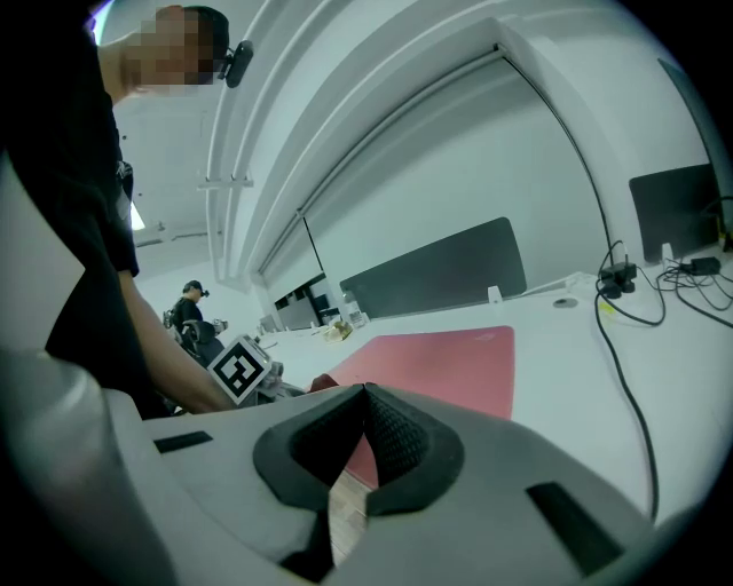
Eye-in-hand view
Would point (348, 196) be more than 0.6 m from the camera in this shot?
1) Yes
2) No
1) Yes
farther from camera: point (401, 155) or point (338, 166)?
1) point (338, 166)
2) point (401, 155)
1) point (338, 166)
What distance is point (249, 387) from the camera at?
1) 0.17 m
2) 0.10 m
1) 0.17 m
Determine whether point (386, 256) is located at a distance greater than 1.9 m from the camera.
1) No
2) Yes
1) No
Calculate the distance from point (338, 166) to point (401, 155).
1) 0.47 m
2) 0.98 m
3) 0.23 m
1) 0.47 m
